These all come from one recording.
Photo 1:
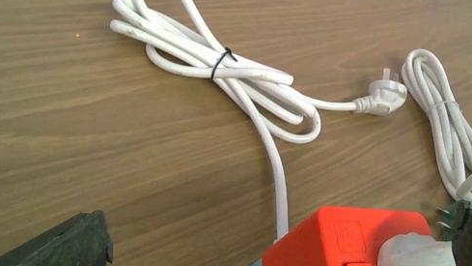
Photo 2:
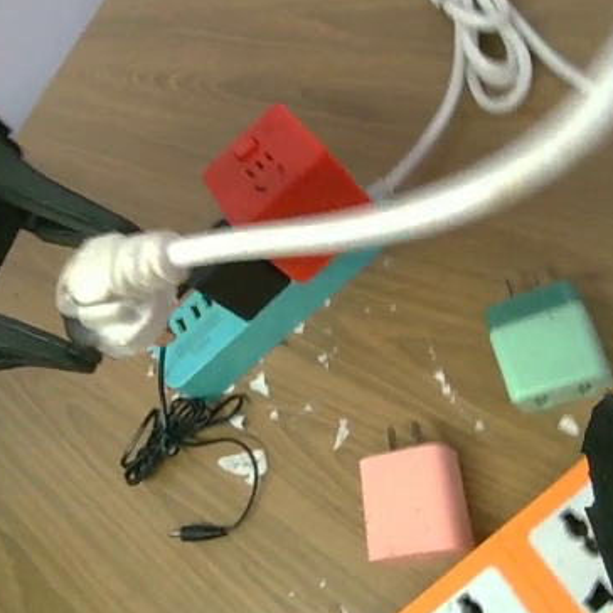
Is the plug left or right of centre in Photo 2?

right

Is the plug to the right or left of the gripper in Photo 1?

right

